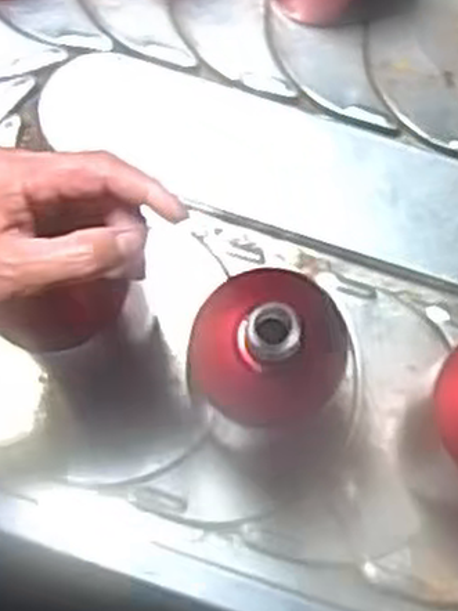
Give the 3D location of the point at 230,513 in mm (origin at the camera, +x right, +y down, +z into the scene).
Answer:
(1, 125, 662)

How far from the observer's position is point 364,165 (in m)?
0.71

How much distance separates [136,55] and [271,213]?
0.498 feet

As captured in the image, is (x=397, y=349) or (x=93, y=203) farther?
(x=397, y=349)

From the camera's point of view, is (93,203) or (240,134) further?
(240,134)

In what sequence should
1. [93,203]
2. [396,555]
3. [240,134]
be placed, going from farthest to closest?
[240,134] → [396,555] → [93,203]

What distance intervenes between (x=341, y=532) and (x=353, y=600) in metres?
0.04

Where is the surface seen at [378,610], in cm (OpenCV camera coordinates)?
(9.1, 18.2, 65.7)

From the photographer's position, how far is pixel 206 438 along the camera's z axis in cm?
67.7

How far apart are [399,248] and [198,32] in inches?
8.57

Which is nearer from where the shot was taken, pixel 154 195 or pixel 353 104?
pixel 154 195

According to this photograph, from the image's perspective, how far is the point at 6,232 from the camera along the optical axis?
17.59 inches

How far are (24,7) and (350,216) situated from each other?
0.28m

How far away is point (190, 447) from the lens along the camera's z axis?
67.5cm

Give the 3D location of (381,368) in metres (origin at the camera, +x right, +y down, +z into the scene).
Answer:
(0.100, 0.041, 0.692)

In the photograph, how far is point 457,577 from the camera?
653mm

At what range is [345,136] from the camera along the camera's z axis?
0.72 meters

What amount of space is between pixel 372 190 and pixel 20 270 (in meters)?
0.33

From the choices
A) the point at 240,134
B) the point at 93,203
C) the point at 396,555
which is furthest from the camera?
the point at 240,134

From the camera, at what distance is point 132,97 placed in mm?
731

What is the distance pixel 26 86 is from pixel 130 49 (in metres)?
0.08

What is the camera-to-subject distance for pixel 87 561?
0.66m

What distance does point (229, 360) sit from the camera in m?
0.52
